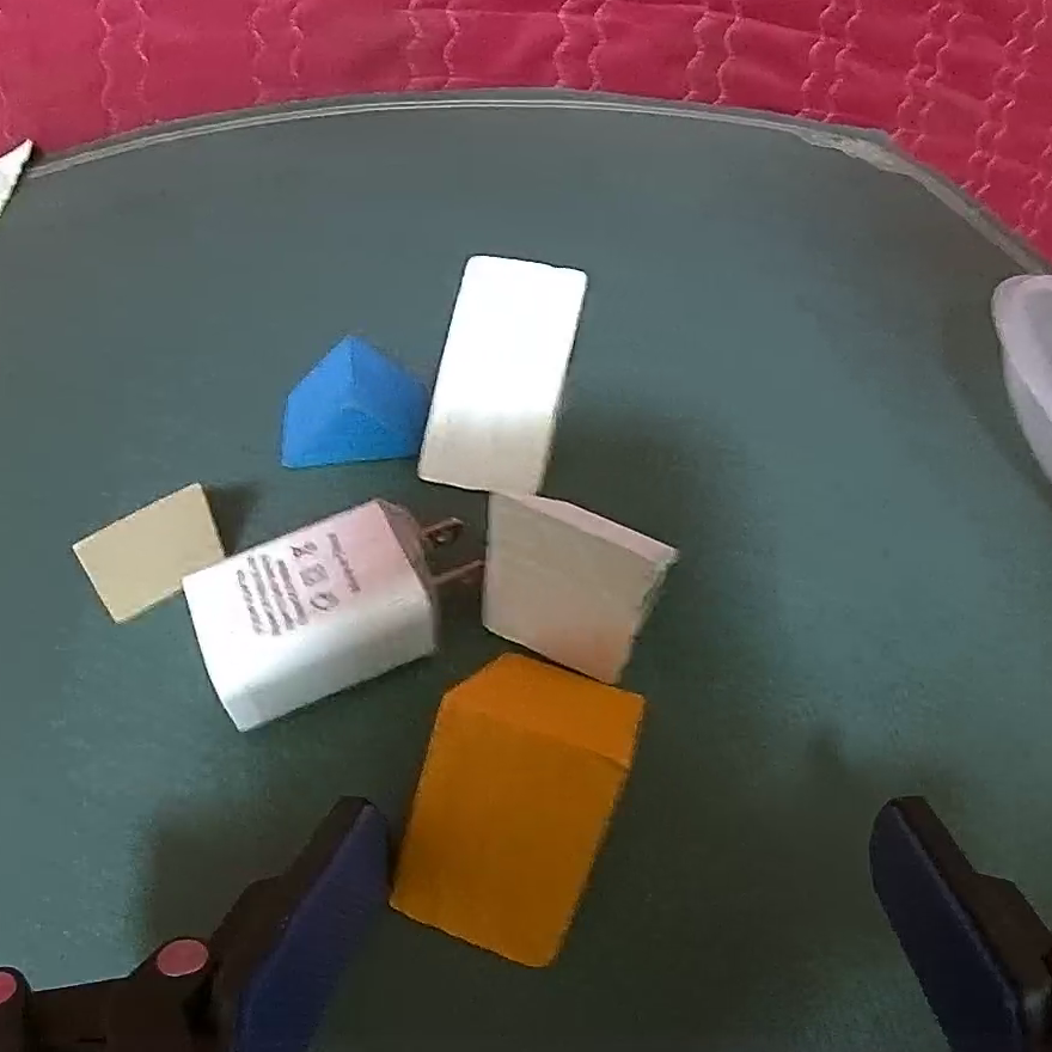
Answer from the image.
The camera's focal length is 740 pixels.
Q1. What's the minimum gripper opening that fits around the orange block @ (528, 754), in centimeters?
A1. 3.0 centimeters

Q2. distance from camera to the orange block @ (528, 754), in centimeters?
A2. 10.7 centimeters

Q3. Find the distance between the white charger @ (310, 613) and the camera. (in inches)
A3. 4.8 inches

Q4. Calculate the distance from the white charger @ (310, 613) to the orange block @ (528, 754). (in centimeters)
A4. 4.9 centimeters

